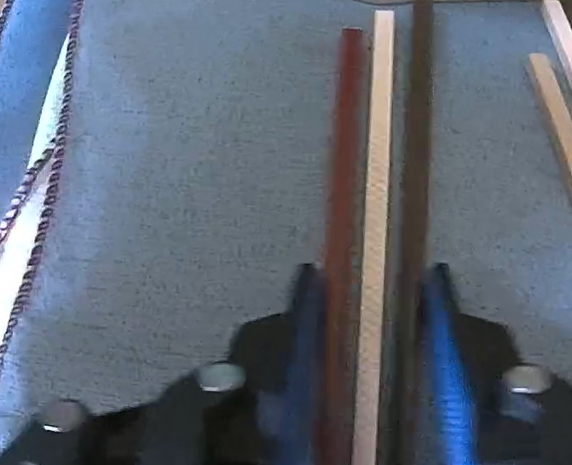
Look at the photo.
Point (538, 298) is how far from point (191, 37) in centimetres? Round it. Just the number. 13
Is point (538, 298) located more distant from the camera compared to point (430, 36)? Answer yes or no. no
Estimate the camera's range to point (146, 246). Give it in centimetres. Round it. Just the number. 14
